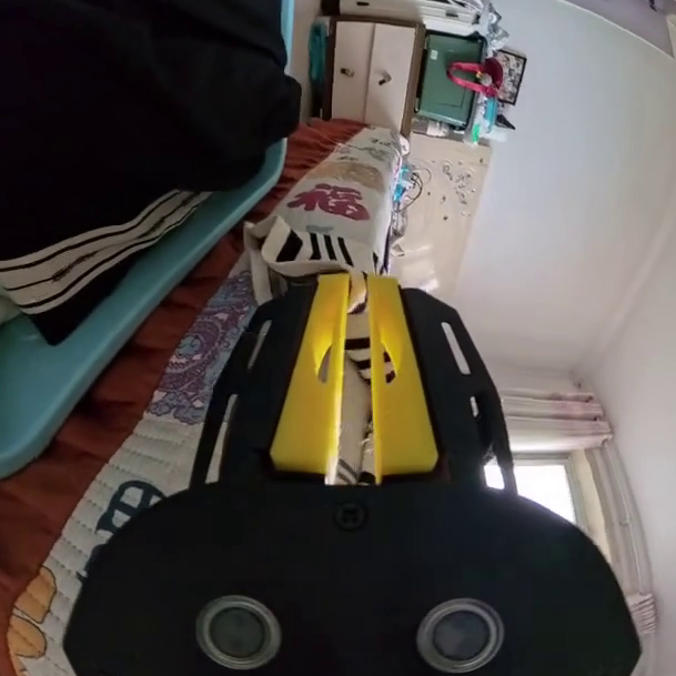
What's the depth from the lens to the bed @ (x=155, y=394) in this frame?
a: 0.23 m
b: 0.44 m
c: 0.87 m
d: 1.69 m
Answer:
a
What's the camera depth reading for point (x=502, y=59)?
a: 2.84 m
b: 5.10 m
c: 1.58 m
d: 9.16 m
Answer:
c
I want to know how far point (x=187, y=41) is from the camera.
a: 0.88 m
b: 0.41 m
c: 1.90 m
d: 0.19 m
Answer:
d
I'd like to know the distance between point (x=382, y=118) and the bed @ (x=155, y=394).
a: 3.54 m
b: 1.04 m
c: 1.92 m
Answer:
c
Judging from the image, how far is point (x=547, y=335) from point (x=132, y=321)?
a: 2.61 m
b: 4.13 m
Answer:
b
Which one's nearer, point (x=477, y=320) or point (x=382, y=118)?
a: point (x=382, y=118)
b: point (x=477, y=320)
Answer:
a
